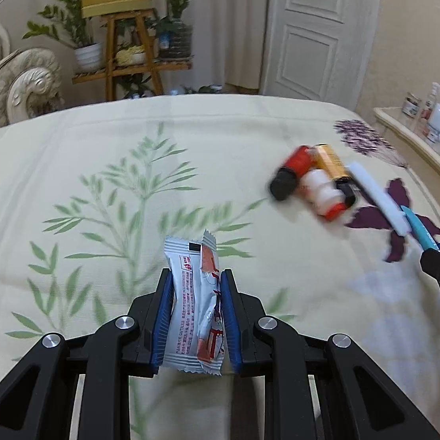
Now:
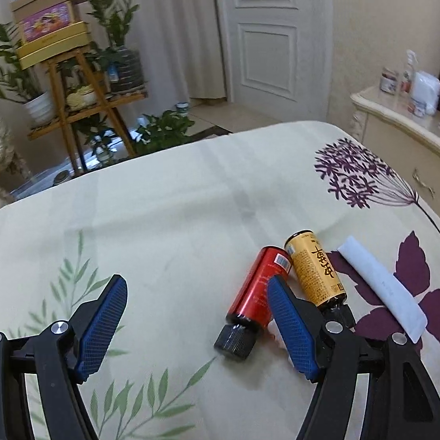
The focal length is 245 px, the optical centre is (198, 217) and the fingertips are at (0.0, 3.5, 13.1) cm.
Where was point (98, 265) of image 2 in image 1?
[176, 142]
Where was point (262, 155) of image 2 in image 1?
[299, 112]
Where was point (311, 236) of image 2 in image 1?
[328, 147]
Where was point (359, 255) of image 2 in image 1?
[361, 172]
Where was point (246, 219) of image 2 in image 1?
[285, 138]
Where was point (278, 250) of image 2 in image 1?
[307, 147]
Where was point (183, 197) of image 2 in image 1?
[243, 117]
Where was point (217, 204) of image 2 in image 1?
[266, 126]
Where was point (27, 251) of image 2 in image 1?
[105, 131]
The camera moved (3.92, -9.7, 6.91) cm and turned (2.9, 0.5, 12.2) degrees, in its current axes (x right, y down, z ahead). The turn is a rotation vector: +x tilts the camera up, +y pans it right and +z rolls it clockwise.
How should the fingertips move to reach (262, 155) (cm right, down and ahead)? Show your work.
In image 1: (299, 112)
Lens distortion: too large to triangulate
Depth by eye ≈ 24.9 cm
Right of the camera ≈ 6.9 cm
Down from the camera ≈ -6.6 cm
From the fingertips = (right, down, depth) − fingertips = (6.9, -6.6, 24.9) − (0.0, 3.5, 13.1) = (6.9, -10.1, 11.8) cm
Would the fingertips close on that exact spot? no
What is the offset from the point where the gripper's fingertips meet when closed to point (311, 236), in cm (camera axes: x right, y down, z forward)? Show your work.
In image 1: (328, 147)
Lens distortion: too large to triangulate
Depth by eye ≈ 14.8 cm
Right of the camera ≈ 7.4 cm
Down from the camera ≈ 1.3 cm
From the fingertips = (right, down, depth) − fingertips = (7.4, 1.3, 14.8) − (0.0, 3.5, 13.1) = (7.4, -2.2, 1.7) cm
Would the fingertips close on that exact spot? no
